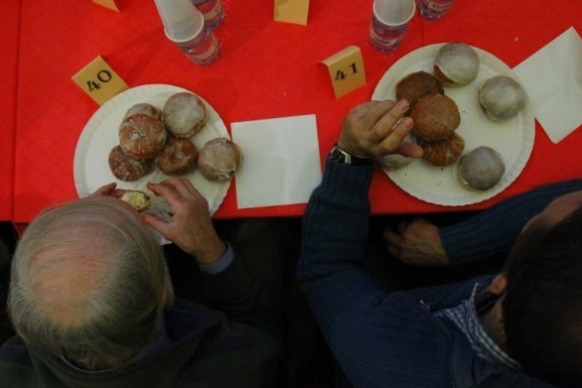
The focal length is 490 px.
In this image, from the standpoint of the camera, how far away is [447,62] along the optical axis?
989 mm

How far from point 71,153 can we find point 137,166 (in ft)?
0.57

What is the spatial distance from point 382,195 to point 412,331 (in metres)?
0.30

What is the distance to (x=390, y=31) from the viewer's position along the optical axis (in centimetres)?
96

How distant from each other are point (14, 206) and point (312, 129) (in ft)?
2.19

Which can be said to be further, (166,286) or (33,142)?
(33,142)

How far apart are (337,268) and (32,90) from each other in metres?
0.79

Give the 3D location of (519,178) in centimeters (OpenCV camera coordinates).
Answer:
(47, -3, 101)

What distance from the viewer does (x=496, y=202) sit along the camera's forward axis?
1.01 metres

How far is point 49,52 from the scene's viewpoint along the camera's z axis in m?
1.11

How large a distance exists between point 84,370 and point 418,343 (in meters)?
0.52

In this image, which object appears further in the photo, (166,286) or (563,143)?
(563,143)

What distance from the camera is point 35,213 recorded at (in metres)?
1.04

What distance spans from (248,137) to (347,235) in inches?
11.5

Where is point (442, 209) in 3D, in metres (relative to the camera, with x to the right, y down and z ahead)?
(0.31, 0.03, 1.00)

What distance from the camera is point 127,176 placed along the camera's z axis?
1.01 metres

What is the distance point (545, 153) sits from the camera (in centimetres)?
101

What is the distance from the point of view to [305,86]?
3.46ft

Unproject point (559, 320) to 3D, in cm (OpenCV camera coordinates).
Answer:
(30, 14, 55)

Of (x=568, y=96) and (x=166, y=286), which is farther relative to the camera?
(x=568, y=96)

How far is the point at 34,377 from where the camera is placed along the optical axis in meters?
0.84
